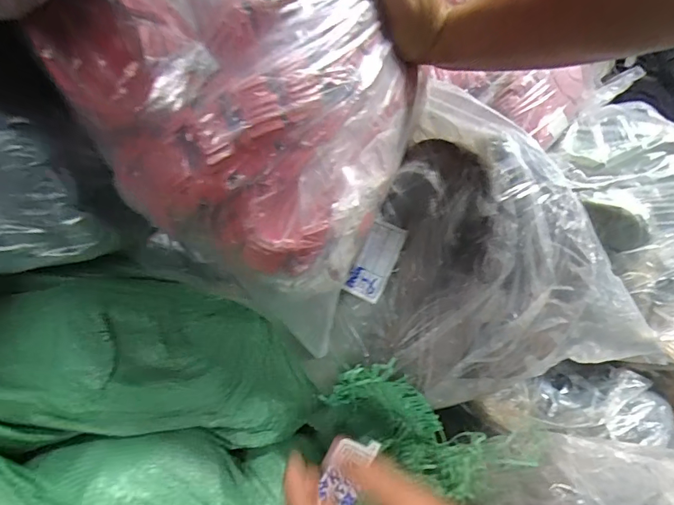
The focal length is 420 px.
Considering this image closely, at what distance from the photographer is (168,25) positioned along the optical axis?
267 mm

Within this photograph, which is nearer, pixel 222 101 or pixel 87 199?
pixel 222 101

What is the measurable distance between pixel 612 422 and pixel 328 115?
1.482 ft

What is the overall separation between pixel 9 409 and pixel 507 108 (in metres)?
0.58

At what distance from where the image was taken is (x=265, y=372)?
0.45 m

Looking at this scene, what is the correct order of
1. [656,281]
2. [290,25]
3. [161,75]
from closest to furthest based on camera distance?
[161,75]
[290,25]
[656,281]

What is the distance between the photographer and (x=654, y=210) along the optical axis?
46.4cm

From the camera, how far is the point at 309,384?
47.3 centimetres

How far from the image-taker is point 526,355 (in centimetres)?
39.5

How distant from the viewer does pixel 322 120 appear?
301 mm

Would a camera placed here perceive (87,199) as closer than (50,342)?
Yes

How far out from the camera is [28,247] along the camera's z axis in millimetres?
316

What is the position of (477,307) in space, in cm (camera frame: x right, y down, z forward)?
(13.0, 5.1, 38.4)

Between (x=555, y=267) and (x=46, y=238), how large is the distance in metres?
0.43

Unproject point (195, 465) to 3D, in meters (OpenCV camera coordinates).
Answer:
(-0.126, 0.189, 0.371)

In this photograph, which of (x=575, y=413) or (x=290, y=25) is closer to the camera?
(x=290, y=25)

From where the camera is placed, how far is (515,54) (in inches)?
13.69

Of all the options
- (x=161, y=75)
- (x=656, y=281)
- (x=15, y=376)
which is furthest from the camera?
(x=656, y=281)

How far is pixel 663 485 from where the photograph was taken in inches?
12.72

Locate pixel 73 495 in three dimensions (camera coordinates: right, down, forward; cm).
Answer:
(-20.0, 18.4, 31.6)

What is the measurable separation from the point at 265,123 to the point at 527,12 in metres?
0.23

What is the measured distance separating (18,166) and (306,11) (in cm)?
22.8

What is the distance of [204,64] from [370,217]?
16.4cm
